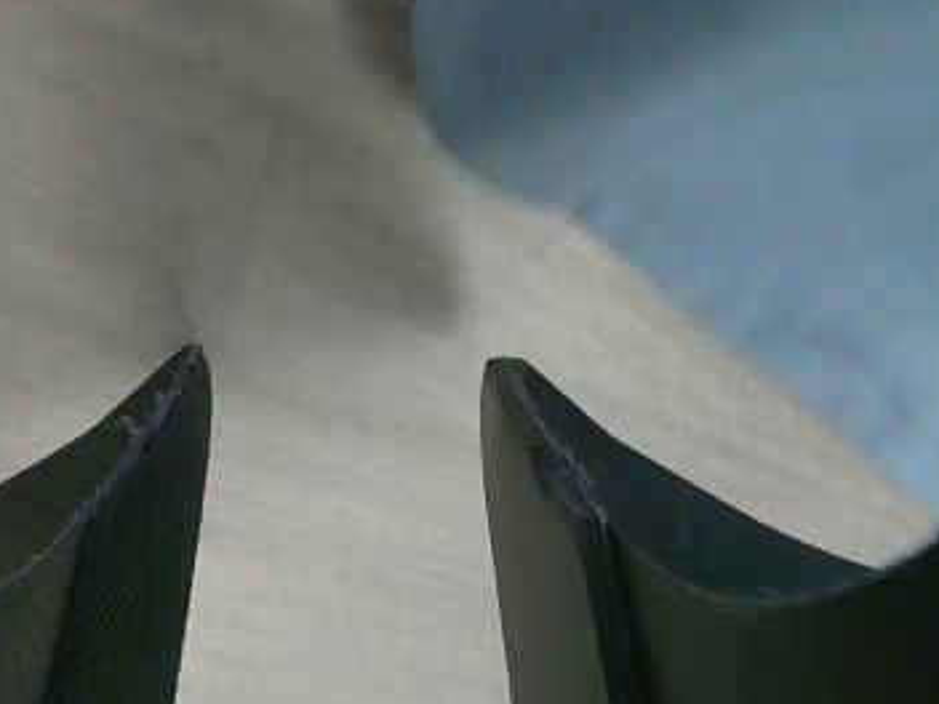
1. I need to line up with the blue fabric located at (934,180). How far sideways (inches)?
3.7 right
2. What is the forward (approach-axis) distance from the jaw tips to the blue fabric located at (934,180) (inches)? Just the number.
1.4
